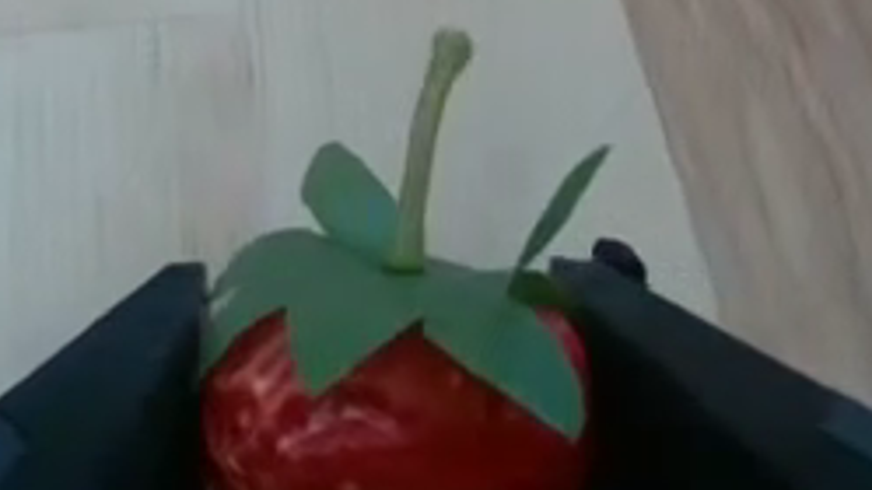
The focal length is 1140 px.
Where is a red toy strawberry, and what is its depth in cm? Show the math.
Position in the image: (390, 393)
Endpoints: (213, 359), (583, 384)
Size in pixels = √((583 - 213)² + (384 - 359)²) = 371 px
Real size ≈ 2.8 cm
Distance = focal length × real size / size in pixels = 1140 × 2.8 / 371 = 8.6 cm
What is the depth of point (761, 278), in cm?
11.4
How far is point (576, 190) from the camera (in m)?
0.119
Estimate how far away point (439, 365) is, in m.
0.084
